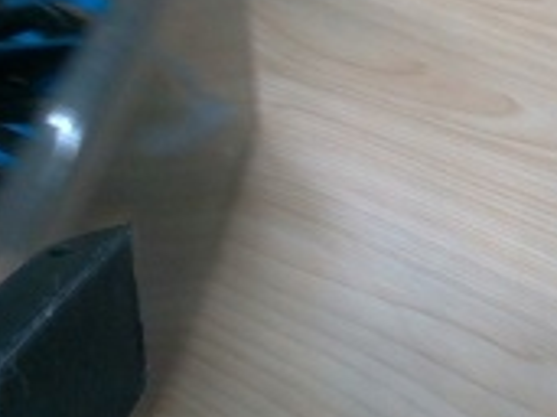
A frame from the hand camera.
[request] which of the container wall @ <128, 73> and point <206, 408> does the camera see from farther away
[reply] point <206, 408>
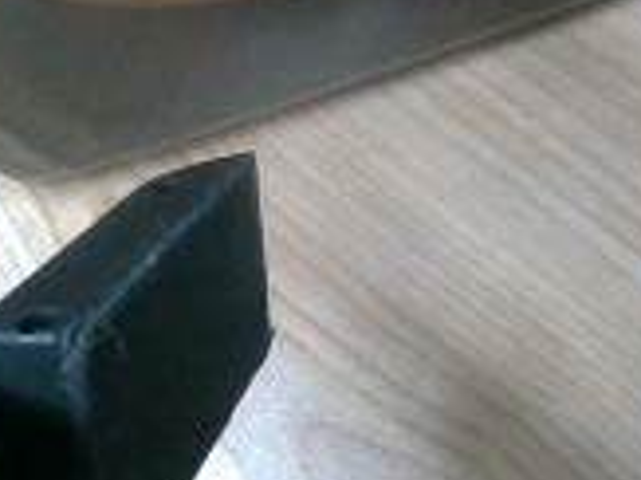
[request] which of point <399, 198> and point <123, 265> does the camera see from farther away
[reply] point <399, 198>
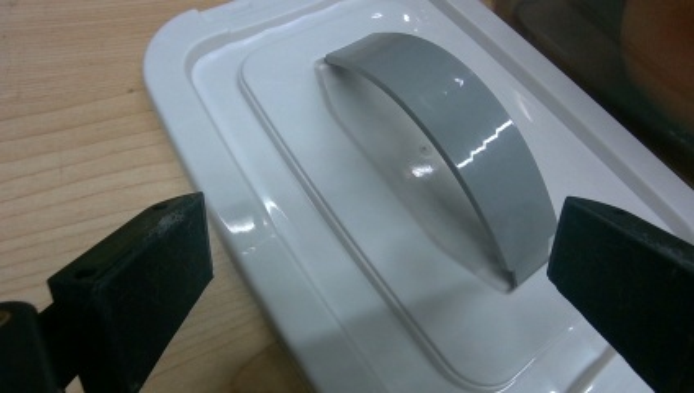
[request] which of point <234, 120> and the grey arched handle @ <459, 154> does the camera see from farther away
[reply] point <234, 120>
